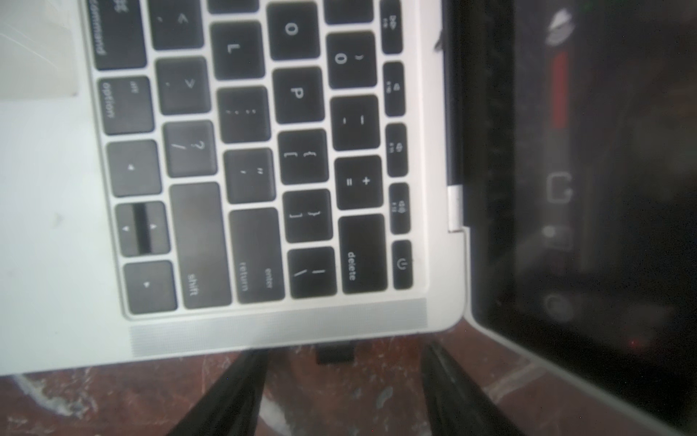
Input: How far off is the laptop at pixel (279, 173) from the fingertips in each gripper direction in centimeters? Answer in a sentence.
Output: I'd say 2.2 cm left, 6.2 cm up and 1.9 cm forward.
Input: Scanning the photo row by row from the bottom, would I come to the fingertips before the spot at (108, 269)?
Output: Yes.
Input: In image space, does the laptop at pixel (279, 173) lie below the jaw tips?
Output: No.
